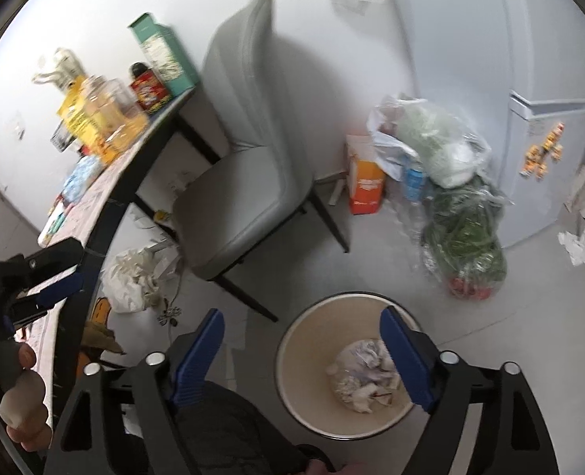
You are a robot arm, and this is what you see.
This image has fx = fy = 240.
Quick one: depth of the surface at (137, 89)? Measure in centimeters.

55.1 centimeters

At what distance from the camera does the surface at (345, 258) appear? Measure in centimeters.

91.9 centimeters

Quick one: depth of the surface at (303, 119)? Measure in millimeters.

869 millimeters

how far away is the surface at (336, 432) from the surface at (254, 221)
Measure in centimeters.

46.4 centimeters

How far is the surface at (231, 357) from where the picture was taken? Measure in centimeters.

86.7 centimeters

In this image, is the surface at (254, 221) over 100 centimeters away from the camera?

no

